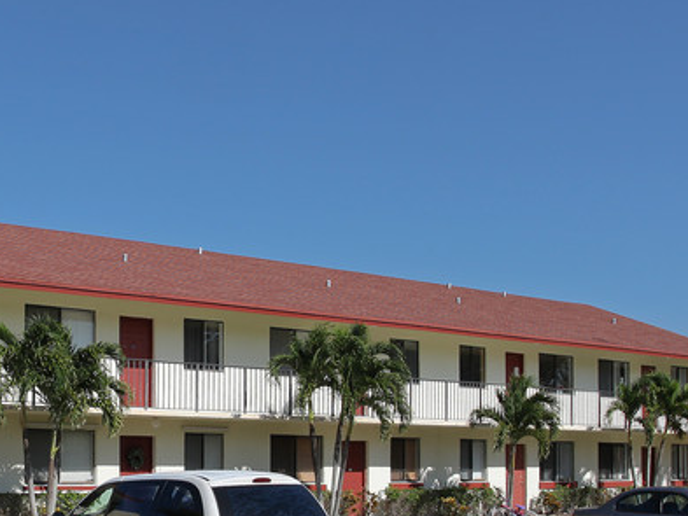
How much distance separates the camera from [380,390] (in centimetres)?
2659

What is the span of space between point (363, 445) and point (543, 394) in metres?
5.08

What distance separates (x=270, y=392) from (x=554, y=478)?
42.1 feet

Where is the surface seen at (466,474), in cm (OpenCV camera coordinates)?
(360, 655, 3363)

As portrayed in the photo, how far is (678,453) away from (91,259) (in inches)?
910

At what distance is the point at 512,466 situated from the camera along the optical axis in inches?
1289

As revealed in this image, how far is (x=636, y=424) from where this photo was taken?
37992 millimetres

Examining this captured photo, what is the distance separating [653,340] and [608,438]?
515cm

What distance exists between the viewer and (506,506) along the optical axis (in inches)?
1252

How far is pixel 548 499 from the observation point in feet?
112

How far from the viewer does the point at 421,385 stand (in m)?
30.9

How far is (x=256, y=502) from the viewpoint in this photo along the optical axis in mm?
11442

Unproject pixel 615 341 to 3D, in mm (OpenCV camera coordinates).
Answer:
(8835, 2917, 38703)

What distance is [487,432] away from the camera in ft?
112

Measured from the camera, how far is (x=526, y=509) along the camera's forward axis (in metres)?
32.9

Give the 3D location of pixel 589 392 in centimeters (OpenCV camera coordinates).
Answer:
(764, 439, 3668)

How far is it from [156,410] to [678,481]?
21936mm
